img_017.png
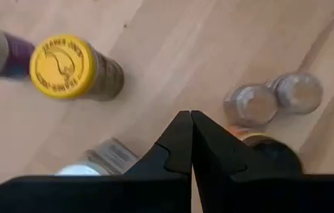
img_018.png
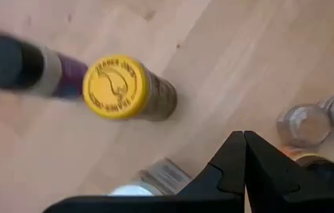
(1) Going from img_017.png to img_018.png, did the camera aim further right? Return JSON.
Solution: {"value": "no"}
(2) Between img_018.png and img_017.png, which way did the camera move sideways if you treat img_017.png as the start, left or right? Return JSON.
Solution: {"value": "left"}
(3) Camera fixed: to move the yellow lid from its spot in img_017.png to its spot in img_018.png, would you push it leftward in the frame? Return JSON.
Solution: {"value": "no"}
